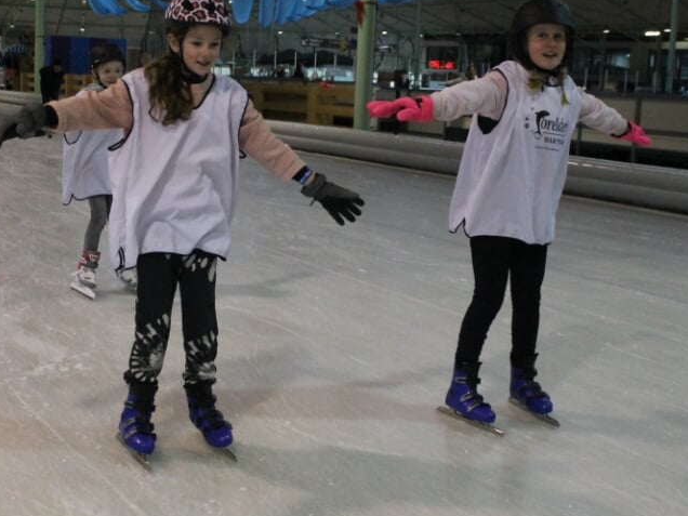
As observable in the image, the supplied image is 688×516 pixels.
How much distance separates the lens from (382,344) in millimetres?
3652

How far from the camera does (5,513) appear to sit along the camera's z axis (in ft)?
7.03

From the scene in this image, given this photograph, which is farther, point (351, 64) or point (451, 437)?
point (351, 64)

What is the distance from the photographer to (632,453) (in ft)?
8.77

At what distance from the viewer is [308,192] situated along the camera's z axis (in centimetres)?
257

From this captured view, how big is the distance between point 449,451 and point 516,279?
58 centimetres

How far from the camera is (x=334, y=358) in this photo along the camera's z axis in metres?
3.45

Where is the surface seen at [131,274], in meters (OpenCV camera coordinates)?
(-1.05, 0.08, 4.57)

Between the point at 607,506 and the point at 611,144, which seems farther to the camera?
the point at 611,144

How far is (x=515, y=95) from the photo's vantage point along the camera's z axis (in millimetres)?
2709

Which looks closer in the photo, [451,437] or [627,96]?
[451,437]

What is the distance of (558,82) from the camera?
2765 millimetres

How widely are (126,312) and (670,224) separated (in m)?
4.50

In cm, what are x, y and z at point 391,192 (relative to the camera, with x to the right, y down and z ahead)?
(43, -60, 846)

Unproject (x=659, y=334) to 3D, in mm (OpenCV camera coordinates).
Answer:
(1312, 319, 3919)

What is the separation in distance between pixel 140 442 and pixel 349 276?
2416 mm

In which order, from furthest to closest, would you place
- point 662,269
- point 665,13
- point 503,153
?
point 665,13 > point 662,269 > point 503,153

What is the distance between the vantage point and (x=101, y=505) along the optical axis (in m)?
2.20

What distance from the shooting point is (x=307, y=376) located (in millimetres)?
3232

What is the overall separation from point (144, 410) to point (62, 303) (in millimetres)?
1705

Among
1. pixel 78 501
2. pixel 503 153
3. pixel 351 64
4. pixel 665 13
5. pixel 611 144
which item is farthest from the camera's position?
pixel 351 64

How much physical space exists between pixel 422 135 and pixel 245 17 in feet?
18.4

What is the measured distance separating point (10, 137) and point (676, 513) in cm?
186
